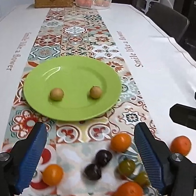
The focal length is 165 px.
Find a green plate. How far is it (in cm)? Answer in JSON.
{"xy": [71, 108], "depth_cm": 32.2}
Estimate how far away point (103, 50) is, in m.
0.53
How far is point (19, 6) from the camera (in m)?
1.04
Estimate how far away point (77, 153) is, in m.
0.25
